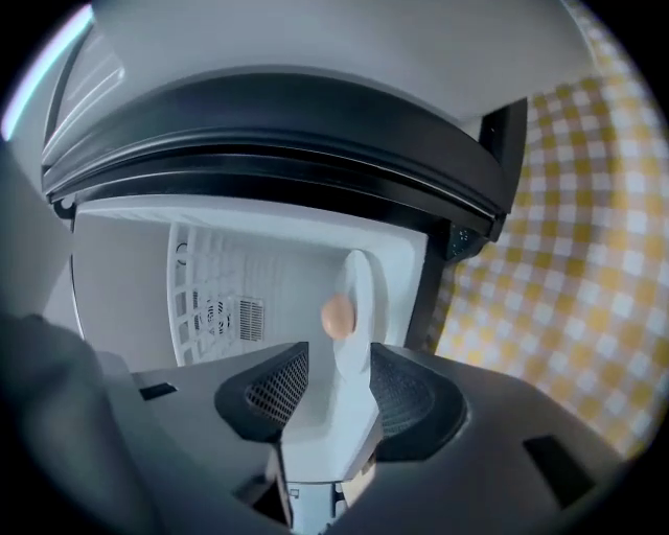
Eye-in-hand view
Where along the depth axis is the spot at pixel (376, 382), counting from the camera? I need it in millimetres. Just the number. 99
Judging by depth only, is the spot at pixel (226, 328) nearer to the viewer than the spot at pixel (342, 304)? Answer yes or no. no
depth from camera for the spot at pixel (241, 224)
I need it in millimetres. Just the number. 123
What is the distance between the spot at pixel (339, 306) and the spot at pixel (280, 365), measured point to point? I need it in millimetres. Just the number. 111
